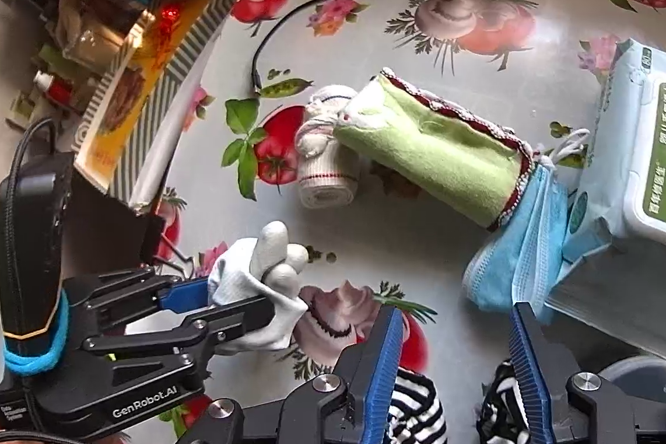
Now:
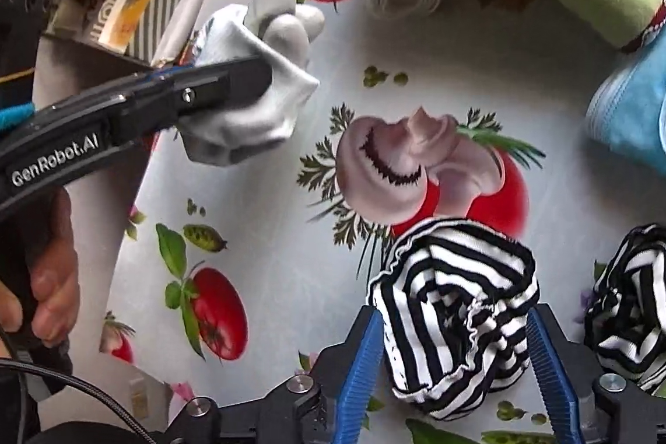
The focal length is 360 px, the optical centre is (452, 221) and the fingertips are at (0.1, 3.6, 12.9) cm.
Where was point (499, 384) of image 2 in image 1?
out of view
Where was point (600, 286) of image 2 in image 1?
[484, 402]
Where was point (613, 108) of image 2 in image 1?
[478, 278]
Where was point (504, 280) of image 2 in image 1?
[415, 402]
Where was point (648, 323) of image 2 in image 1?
[519, 426]
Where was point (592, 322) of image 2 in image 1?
[482, 427]
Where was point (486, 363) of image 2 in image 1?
out of view
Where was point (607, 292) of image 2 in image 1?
[486, 407]
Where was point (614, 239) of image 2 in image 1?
[492, 369]
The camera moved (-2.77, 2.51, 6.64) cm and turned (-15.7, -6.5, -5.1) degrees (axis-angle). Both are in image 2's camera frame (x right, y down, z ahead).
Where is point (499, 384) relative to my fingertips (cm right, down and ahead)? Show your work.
In image 1: out of view, so can't triangulate
Estimated depth ≈ 14.9 cm
Right of the camera ≈ 2.1 cm
Down from the camera ≈ 7.3 cm
From the fingertips = (right, down, depth) - fingertips = (2.1, 7.3, 14.9) - (0.1, 3.6, 12.9) = (2.0, 3.7, 2.0) cm
Between the fingers? no
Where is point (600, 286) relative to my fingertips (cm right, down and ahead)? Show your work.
In image 1: (484, 402)
Lens distortion: too large to triangulate
Estimated depth ≈ 13.8 cm
Right of the camera ≈ 6.1 cm
Down from the camera ≈ 2.7 cm
From the fingertips = (right, down, depth) - fingertips = (6.1, 2.7, 13.8) - (0.1, 3.6, 12.9) = (6.0, -0.9, 0.9) cm
Between the fingers? no
